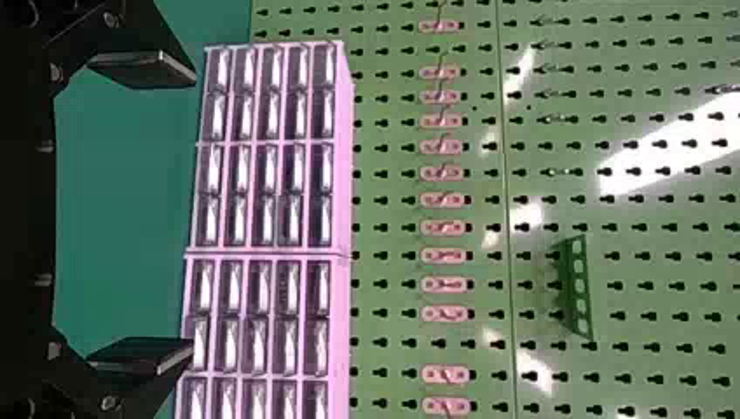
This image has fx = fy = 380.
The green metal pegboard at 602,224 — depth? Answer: About 64.8 centimeters from the camera.
